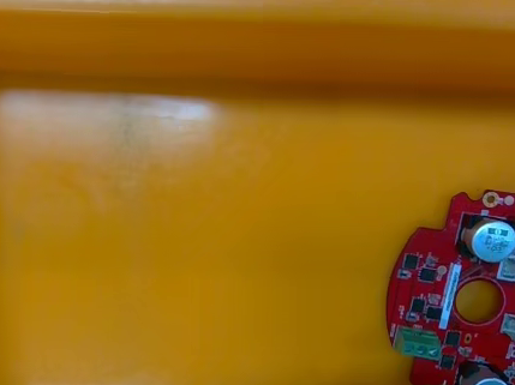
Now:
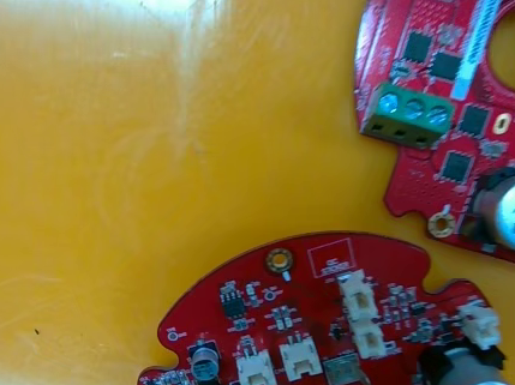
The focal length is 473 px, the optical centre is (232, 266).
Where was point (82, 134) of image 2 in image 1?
[242, 365]
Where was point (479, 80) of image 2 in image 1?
[452, 319]
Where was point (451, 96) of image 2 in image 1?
[439, 327]
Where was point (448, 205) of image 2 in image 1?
[445, 380]
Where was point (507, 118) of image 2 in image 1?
[470, 335]
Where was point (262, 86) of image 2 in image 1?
[337, 330]
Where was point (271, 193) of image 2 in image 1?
[347, 382]
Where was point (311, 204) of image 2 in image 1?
[370, 384]
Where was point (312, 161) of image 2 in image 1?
[368, 363]
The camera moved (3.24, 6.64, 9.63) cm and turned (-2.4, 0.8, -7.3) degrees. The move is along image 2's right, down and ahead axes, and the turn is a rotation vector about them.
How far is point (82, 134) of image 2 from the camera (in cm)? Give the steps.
In image 1: (242, 365)
Lens distortion: small
Corrected for the turn = (242, 365) rotated by (2.4, -0.8, 7.3) degrees = (224, 345)
Shift in y = 345 - 134 = 211 px
Pixels from centre = 345 - 266 = 79 px
Depth = (focal length * move down - pixels from centre * move ahead) / shift = (473 * 6.64 - 79 * 9.63) / 211 = (3140.72 - 760.77) / 211 = 2379.95 / 211 = 11.3 cm
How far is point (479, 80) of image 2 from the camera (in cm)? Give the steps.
In image 1: (452, 319)
Lens distortion: small
Corrected for the turn = (452, 319) rotated by (2.4, -0.8, 7.3) degrees = (436, 326)
Shift in y = 326 - 80 = 246 px
Pixels from centre = 326 - 266 = 60 px
Depth = (focal length * move down - pixels from centre * move ahead) / shift = (473 * 6.64 - 60 * 9.63) / 246 = (3140.72 - 577.8) / 246 = 2562.92 / 246 = 10.4 cm
